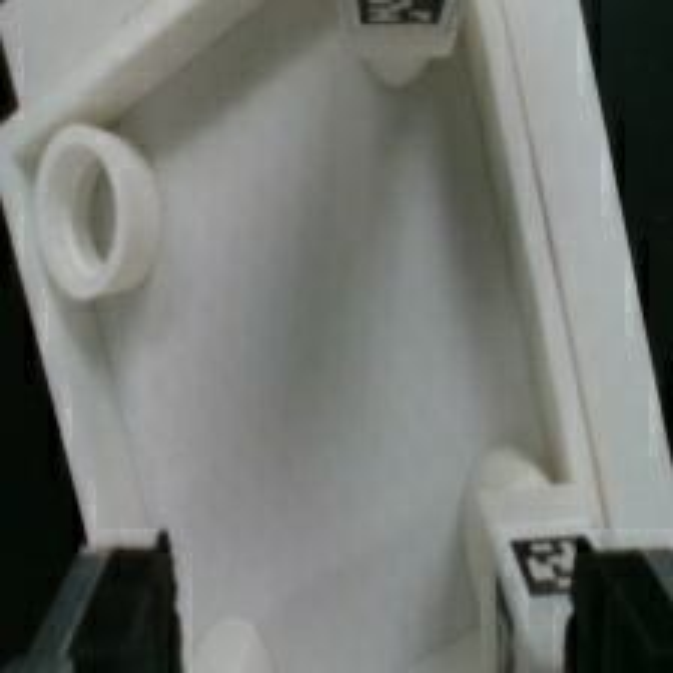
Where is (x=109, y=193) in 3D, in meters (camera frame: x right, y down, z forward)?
(-0.088, -0.029, 0.181)

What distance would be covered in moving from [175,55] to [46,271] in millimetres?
61

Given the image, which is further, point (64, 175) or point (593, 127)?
point (64, 175)

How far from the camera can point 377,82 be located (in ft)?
0.56

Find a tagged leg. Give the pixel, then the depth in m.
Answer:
[542, 560], 0.125 m

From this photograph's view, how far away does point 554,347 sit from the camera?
0.485 ft

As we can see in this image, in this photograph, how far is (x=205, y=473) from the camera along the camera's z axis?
188mm

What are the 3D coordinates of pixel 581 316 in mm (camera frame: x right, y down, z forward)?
(74, -2, 146)

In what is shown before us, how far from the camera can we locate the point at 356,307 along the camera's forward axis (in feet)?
0.59

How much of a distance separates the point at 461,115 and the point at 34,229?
0.493ft

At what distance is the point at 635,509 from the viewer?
14.8cm

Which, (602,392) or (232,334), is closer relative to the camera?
(602,392)

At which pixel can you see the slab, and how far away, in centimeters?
[301, 331], 18.1 centimeters

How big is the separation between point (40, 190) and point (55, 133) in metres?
0.01

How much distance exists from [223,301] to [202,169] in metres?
0.03

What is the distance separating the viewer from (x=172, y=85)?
17.7 centimetres

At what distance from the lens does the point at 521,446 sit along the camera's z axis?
0.18 meters

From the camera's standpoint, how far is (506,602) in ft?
0.40
